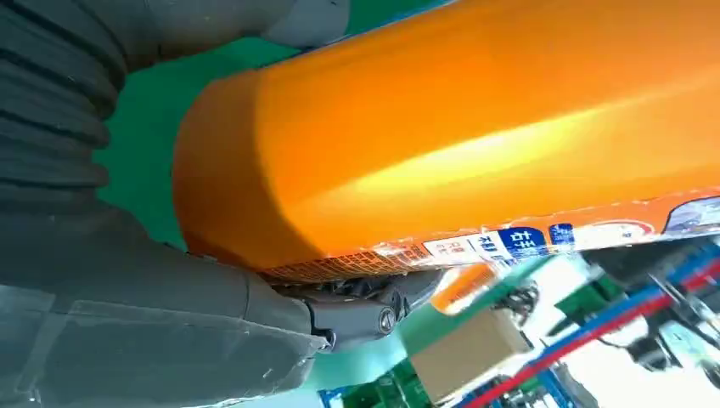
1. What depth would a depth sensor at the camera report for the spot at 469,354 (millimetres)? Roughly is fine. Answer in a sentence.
The depth of the spot at 469,354 is 827 millimeters.
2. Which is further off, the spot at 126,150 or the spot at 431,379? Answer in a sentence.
Of the spot at 126,150 and the spot at 431,379, the camera is farther from the spot at 431,379.
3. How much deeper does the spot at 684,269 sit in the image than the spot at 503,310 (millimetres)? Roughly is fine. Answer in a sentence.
Depth-wise, the spot at 684,269 exceeds the spot at 503,310 by 1222 millimeters.
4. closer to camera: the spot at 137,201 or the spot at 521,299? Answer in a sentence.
Checking the spot at 137,201 against the spot at 521,299, the one with less depth is the spot at 137,201.
